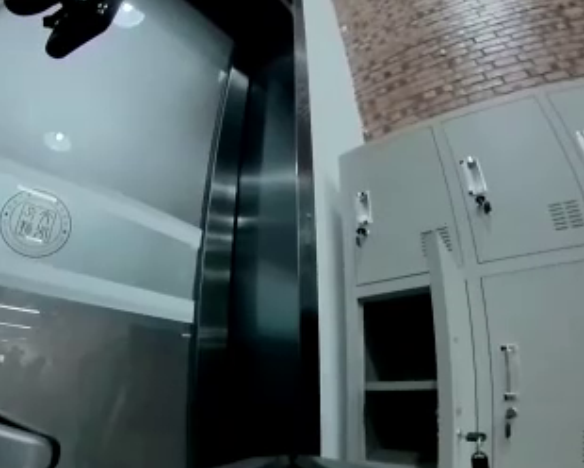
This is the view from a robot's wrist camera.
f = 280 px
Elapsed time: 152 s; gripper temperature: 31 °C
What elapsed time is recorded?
152 s
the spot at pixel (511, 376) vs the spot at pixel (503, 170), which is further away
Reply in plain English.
Of the spot at pixel (511, 376) and the spot at pixel (503, 170), the more remote from the camera is the spot at pixel (503, 170).
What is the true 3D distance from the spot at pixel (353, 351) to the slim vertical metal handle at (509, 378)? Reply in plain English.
The vector from the spot at pixel (353, 351) to the slim vertical metal handle at (509, 378) has a length of 35.0 cm.
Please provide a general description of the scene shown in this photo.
The photo shows an indoor area with a dark-framed glass panel on the left and a bank of metal lockers on the right. One of the lower lockers stands open, revealing a shelf inside. A brick-patterned wall is visible above the lockers.
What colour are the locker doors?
The locker doors are grey.
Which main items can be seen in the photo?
Lockers, keys, a glass panel, a brick-patterned wall
